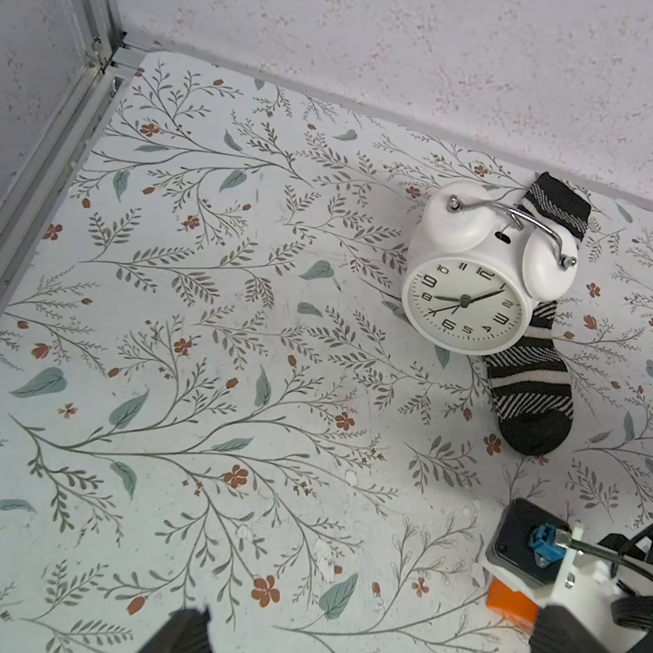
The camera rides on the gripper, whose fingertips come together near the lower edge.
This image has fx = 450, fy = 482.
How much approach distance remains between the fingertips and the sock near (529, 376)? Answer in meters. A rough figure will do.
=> 0.29 m
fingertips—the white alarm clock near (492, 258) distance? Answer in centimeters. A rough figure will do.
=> 26 cm
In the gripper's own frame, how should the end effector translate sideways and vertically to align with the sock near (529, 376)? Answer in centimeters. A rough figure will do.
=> right 13 cm / down 9 cm
